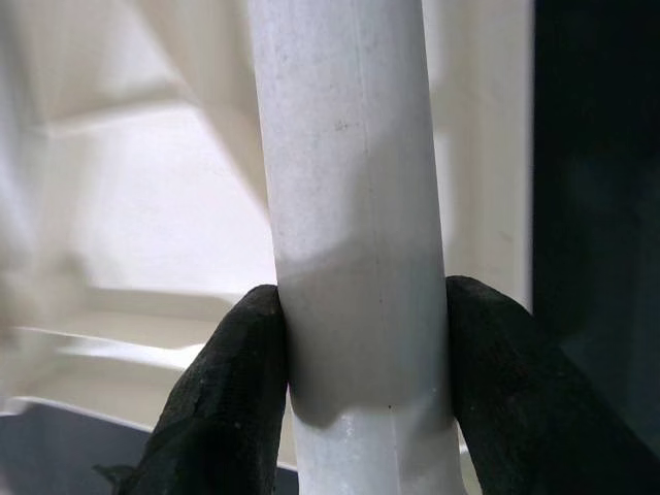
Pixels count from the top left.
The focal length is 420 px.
Q1. From the camera, how far is the surface at column 46, row 393 (centimetres)? Roughly is fine.
A1. approximately 27 cm

Q2. Depth of the surface at column 632, row 253 minus depth of the surface at column 323, row 476 (centimetres)? Roughly is fine.
A2. approximately 7 cm

Q3. depth check: the surface at column 326, row 50 beyond the surface at column 56, row 160?
A3. no

